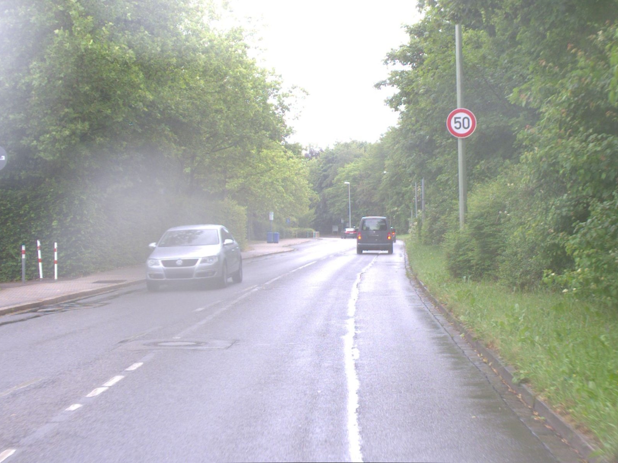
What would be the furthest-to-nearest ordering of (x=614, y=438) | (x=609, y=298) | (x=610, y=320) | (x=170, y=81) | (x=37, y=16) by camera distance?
(x=170, y=81) > (x=37, y=16) > (x=609, y=298) > (x=610, y=320) > (x=614, y=438)

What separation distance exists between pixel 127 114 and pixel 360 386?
28714 mm

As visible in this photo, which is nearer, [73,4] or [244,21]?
[73,4]

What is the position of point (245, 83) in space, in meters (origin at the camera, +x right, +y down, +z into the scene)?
(-2.53, -5.81, 52.26)

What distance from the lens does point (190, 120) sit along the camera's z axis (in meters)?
44.7

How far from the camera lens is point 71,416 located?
10104 millimetres

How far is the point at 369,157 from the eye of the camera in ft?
87.2

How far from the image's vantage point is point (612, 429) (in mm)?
8334

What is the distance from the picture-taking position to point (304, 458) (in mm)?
8471

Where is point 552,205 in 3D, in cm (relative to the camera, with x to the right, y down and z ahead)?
(335, -35, 1814)

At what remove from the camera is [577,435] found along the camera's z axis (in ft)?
29.3

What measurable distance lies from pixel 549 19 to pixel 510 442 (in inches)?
333

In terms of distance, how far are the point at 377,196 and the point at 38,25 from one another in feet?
48.7

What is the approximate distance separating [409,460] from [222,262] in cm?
2170

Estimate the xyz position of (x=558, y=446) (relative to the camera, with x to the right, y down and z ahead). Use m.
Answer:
(1.70, 1.46, 8.98)

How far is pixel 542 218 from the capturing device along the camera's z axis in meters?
18.7

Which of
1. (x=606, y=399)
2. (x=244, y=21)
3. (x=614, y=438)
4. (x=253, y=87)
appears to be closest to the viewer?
(x=614, y=438)

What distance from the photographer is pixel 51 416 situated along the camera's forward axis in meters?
10.00

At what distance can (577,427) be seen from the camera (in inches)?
357

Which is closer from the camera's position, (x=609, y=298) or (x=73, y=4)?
(x=609, y=298)

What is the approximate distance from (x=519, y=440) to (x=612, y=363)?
168cm

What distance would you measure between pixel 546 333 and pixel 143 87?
2429cm

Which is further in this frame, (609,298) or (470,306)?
(470,306)
